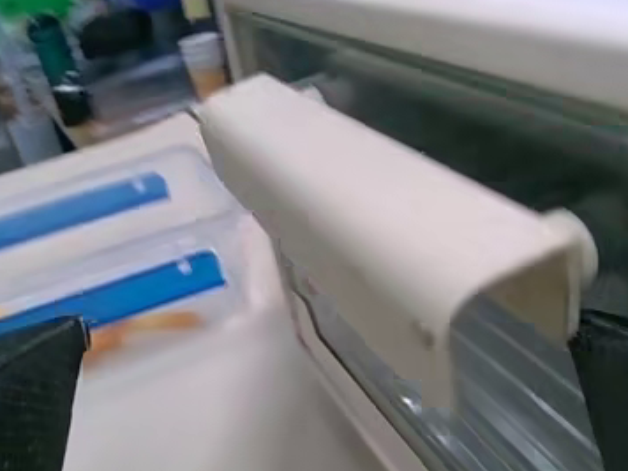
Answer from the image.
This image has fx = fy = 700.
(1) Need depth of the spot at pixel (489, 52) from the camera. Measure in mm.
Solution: 123 millimetres
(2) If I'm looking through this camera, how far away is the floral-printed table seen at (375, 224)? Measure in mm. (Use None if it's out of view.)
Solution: None
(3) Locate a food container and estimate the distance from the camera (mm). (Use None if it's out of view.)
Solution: (64, 269), 341 millimetres
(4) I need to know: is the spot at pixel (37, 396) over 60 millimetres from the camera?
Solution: Yep
